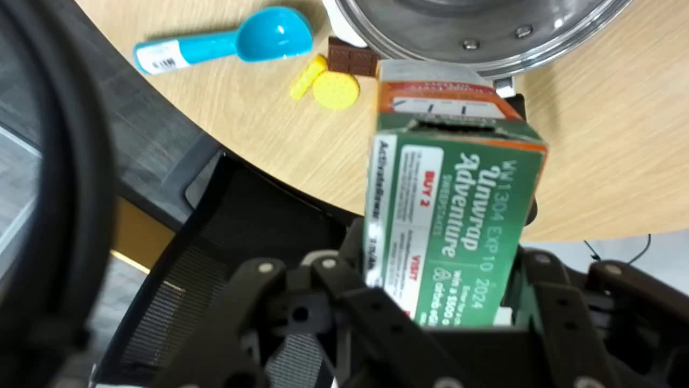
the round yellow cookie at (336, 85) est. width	4.7 cm
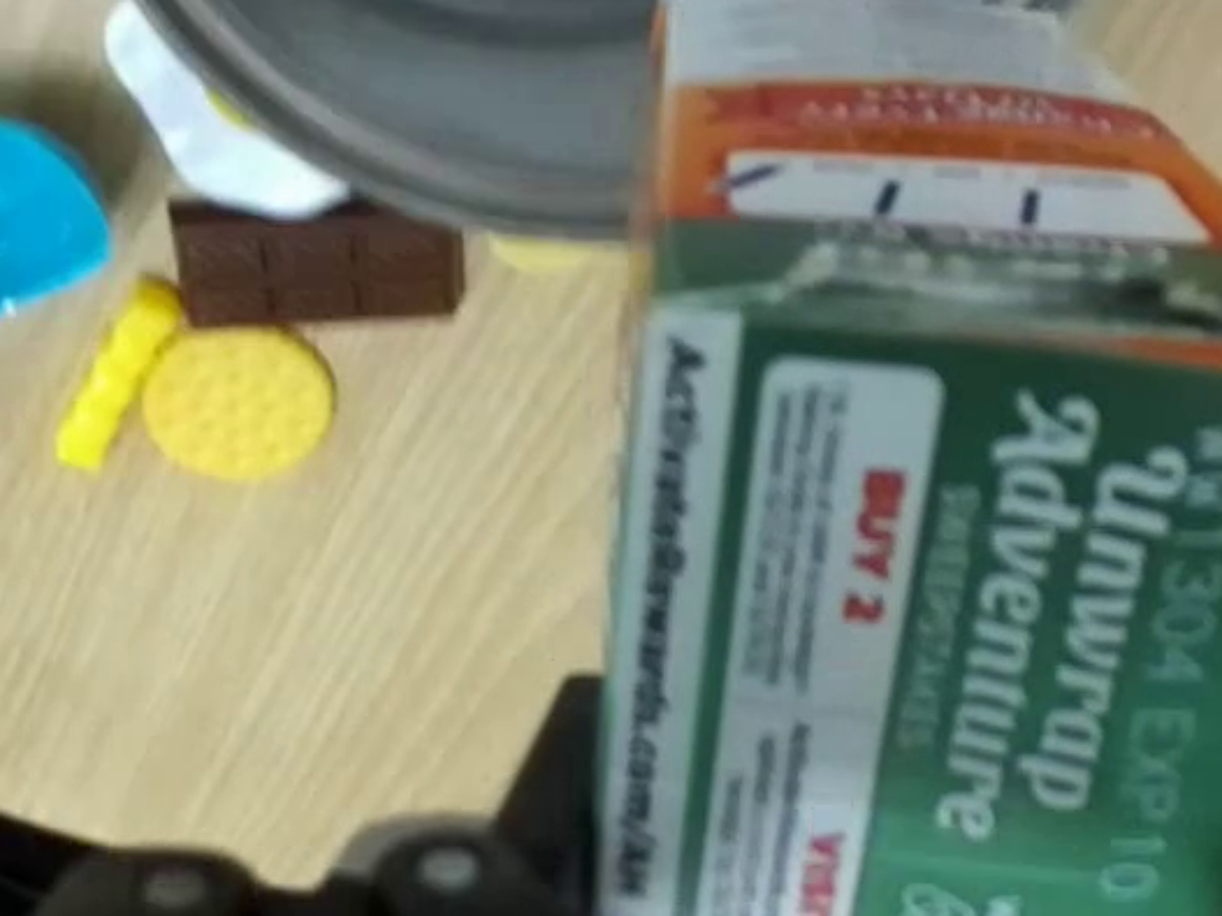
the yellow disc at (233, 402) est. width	4.7 cm
